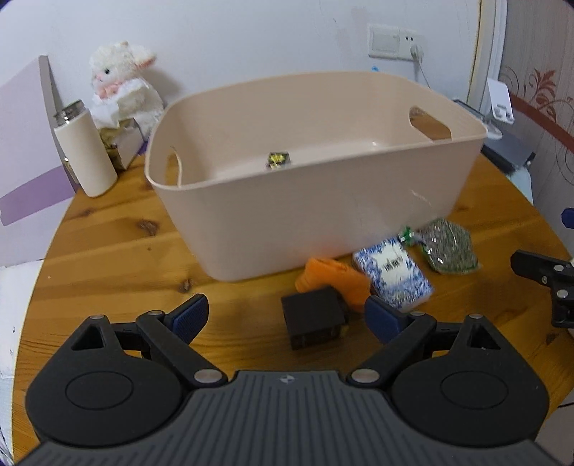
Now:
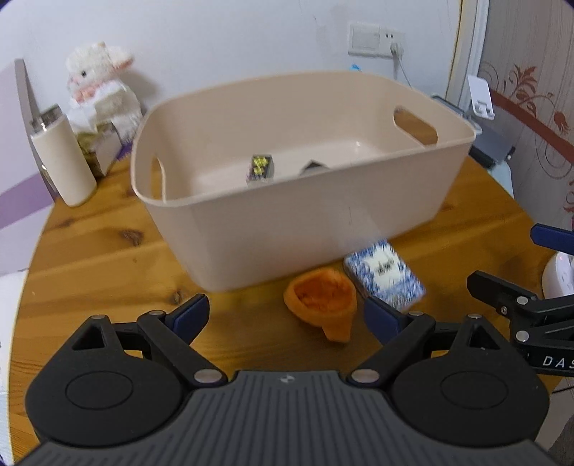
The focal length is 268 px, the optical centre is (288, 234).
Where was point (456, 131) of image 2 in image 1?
[468, 128]
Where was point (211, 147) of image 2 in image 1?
[229, 143]
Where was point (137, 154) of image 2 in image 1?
[153, 144]
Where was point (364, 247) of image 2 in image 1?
[373, 244]
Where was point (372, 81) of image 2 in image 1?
[388, 81]
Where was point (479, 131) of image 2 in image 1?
[499, 135]
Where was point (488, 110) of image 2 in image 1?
[508, 114]
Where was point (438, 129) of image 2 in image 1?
[452, 127]
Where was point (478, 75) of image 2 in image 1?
[498, 79]
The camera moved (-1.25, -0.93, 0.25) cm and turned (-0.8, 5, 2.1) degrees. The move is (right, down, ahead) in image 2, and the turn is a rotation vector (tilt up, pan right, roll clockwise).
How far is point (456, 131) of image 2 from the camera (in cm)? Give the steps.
Same point in image 1: (468, 128)
Lens distortion: too large to triangulate
Estimated depth ≈ 22.4 cm
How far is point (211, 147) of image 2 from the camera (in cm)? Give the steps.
Same point in image 1: (229, 143)
Lens distortion: too large to triangulate
Estimated depth ≈ 31.5 cm
